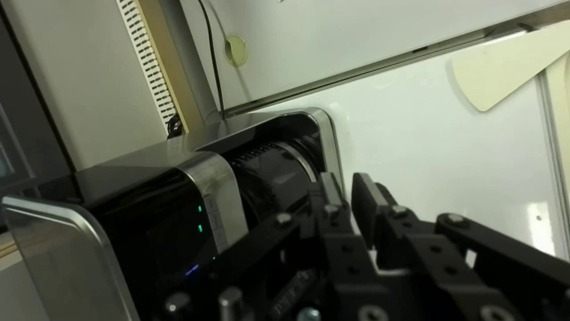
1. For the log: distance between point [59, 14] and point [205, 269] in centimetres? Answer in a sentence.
The 3D distance between point [59, 14] and point [205, 269] comes to 71.8 centimetres.
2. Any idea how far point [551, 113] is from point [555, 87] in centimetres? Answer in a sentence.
The real-world distance between point [551, 113] and point [555, 87] is approximately 2.8 centimetres.
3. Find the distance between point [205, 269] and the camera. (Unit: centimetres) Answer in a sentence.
The distance between the lens and point [205, 269] is 9.5 centimetres.
